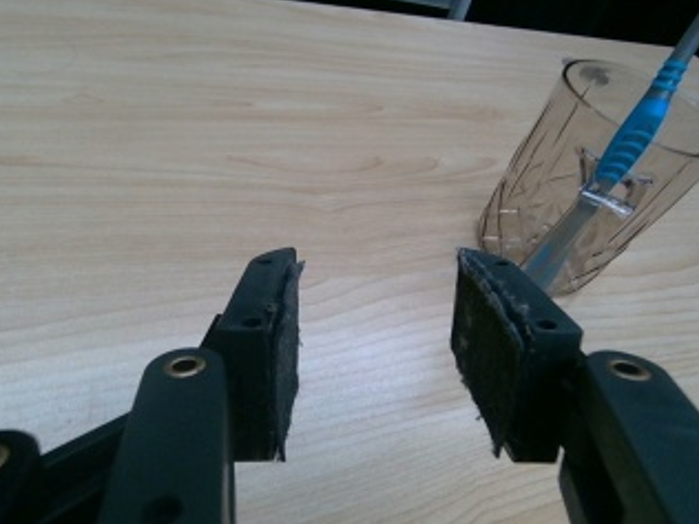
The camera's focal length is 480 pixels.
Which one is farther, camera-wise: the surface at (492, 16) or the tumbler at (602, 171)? The surface at (492, 16)
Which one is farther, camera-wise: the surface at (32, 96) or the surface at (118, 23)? The surface at (118, 23)
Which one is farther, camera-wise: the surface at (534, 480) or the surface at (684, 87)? The surface at (684, 87)
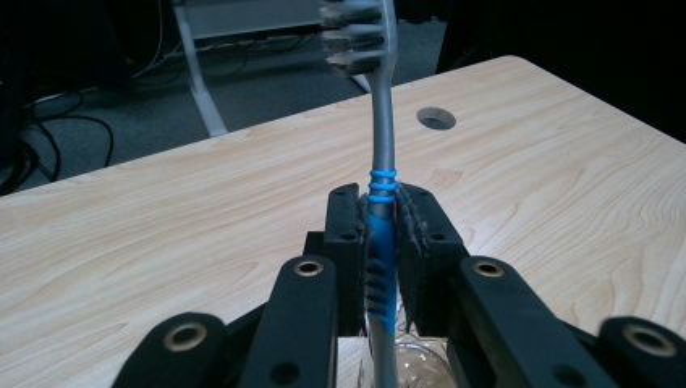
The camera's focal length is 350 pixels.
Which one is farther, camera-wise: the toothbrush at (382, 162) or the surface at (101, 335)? The surface at (101, 335)
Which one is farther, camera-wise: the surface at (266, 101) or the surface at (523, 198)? The surface at (266, 101)
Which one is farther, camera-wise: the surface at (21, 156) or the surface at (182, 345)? The surface at (21, 156)
